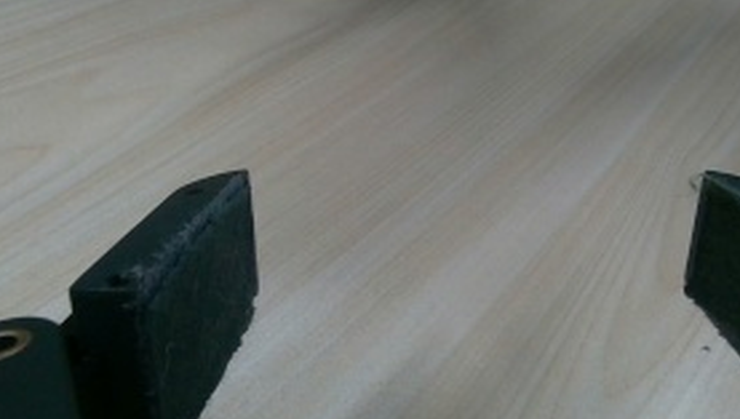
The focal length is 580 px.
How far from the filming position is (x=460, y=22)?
0.805ft

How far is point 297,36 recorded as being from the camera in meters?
0.23

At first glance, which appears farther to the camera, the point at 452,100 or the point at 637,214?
the point at 452,100

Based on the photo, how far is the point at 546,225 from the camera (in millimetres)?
182

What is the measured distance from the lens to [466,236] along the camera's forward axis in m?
0.18

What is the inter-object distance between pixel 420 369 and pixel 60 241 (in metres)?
0.10

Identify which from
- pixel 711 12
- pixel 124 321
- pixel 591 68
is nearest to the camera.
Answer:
pixel 124 321

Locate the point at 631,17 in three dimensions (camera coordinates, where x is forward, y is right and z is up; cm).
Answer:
(26.5, 12.7, 9.3)

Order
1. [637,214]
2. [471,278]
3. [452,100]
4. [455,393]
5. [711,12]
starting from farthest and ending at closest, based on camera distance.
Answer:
1. [711,12]
2. [452,100]
3. [637,214]
4. [471,278]
5. [455,393]

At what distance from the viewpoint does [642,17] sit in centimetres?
26.6

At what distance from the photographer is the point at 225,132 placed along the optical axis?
0.19 meters

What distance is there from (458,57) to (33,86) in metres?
0.15

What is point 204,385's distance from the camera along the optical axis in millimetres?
83

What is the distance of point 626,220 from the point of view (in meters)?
0.19

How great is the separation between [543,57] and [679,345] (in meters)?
0.13

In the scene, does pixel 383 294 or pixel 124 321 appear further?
pixel 383 294

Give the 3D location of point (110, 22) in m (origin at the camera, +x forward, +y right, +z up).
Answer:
(0.220, -0.097, 0.070)

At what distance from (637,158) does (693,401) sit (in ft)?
0.29

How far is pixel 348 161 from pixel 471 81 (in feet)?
0.22

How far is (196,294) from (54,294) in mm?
94

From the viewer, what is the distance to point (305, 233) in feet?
0.56

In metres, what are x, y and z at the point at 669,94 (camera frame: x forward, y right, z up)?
(0.231, 0.126, 0.048)

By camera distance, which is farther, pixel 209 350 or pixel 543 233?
pixel 543 233
